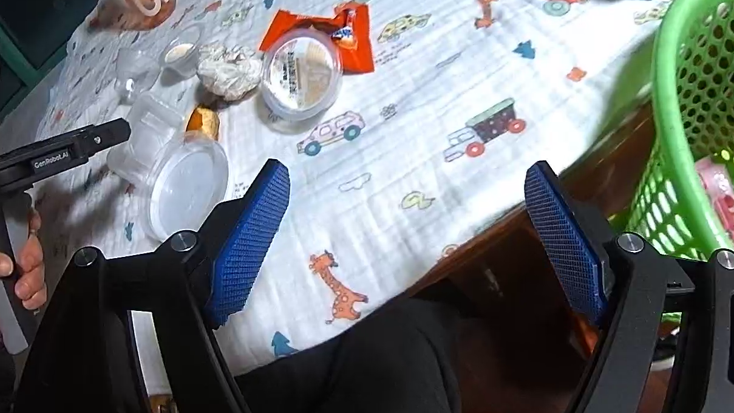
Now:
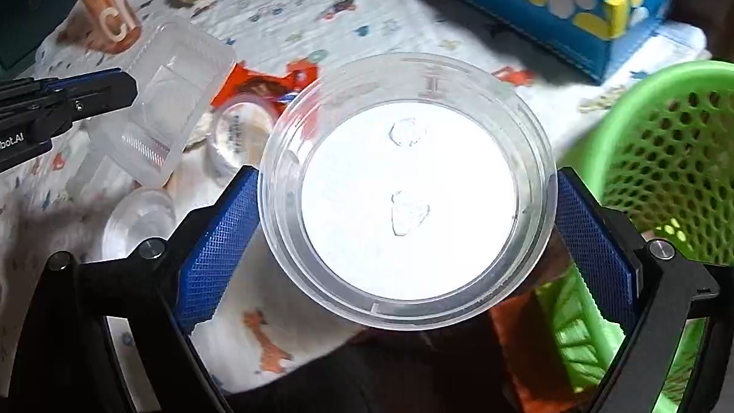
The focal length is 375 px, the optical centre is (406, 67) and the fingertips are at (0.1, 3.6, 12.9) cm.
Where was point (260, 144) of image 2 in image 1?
[318, 78]
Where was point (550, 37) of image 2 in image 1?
out of view
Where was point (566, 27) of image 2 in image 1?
out of view
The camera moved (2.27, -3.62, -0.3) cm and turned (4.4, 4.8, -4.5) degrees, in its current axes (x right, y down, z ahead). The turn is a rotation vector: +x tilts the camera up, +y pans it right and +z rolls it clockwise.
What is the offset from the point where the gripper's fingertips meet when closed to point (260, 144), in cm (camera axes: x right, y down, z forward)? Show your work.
Match in image 1: (318, 78)
Lens distortion: too large to triangulate
Estimated depth ≈ 26.7 cm
Right of the camera ≈ -11.2 cm
Down from the camera ≈ 5.9 cm
From the fingertips = (right, down, depth) - fingertips = (-11.2, 5.9, 26.7) - (0.1, 3.6, 12.9) = (-11.3, 2.3, 13.8) cm
Would the fingertips close on that exact spot? no
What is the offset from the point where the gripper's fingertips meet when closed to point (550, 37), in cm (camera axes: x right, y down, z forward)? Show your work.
Match in image 1: out of view, so can't triangulate
Estimated depth ≈ 31.5 cm
Right of the camera ≈ 12.8 cm
Down from the camera ≈ -2.6 cm
From the fingertips = (right, down, depth) - fingertips = (12.8, -2.6, 31.5) - (0.1, 3.6, 12.9) = (12.7, -6.2, 18.6) cm
Would the fingertips close on that exact spot? no
